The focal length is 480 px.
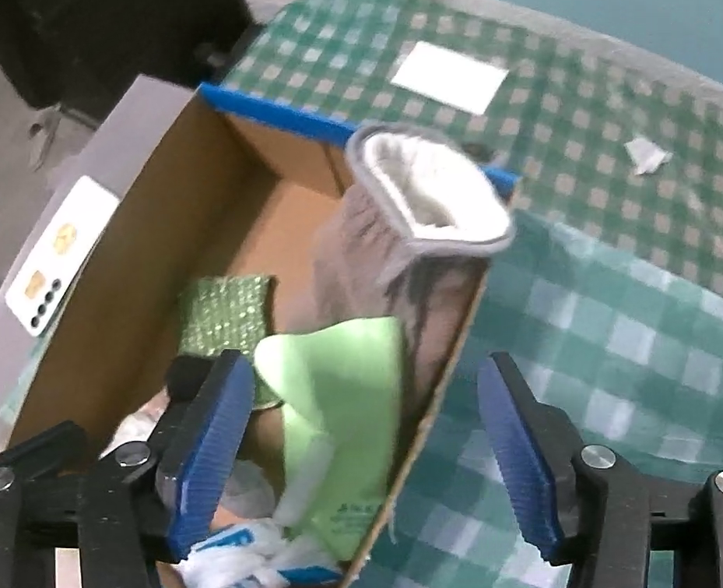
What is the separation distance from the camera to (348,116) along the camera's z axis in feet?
2.700

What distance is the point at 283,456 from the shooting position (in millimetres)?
328

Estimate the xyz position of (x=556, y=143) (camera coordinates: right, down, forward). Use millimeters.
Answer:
(321, -241, 715)

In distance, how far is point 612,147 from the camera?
707mm

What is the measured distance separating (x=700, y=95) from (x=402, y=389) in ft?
2.802

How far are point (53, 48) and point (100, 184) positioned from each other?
2.038ft

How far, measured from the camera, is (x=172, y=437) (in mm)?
88

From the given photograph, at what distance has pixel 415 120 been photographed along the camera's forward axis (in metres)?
0.798

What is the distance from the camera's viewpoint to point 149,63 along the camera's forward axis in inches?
38.12

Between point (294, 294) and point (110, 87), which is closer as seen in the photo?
point (294, 294)

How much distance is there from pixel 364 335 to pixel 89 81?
0.975m

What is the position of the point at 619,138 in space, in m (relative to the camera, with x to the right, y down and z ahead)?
(0.444, -0.257, 0.709)

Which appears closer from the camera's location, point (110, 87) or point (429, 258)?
point (429, 258)

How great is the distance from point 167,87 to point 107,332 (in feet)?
0.938

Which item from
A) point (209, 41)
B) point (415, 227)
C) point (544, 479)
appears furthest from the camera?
point (209, 41)

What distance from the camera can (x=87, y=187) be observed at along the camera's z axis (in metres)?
0.422

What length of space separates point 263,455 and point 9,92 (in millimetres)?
2227

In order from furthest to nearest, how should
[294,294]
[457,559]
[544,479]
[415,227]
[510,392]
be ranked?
[294,294] → [457,559] → [415,227] → [510,392] → [544,479]

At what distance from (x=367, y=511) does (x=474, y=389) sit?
11.1 centimetres

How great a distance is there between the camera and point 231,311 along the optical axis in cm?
35.5

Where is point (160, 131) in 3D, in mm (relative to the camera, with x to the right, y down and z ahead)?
(-203, -159, 433)

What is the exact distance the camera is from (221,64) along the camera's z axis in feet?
3.669

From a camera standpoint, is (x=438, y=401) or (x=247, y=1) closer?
(x=438, y=401)
